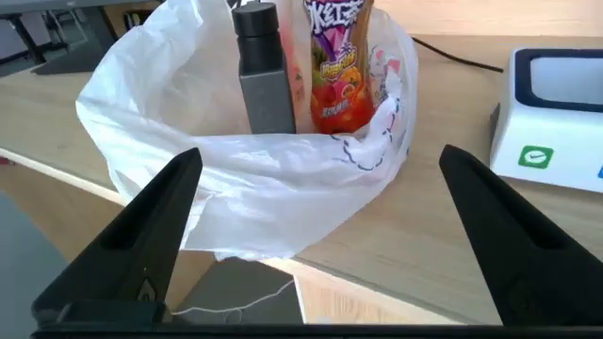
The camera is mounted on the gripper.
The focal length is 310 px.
the dark pump bottle near column 264, row 70 depth:
20.4 centimetres
the surface at column 233, row 297 depth value:
122.7 centimetres
camera range to the surface at column 332, row 205:
20.4 centimetres
distance between the white plastic shopping bag near column 273, row 179 and the surface at column 399, row 50:
17.8 centimetres
the white plastic shopping bag near column 273, row 179 range from camera:
20.3 centimetres
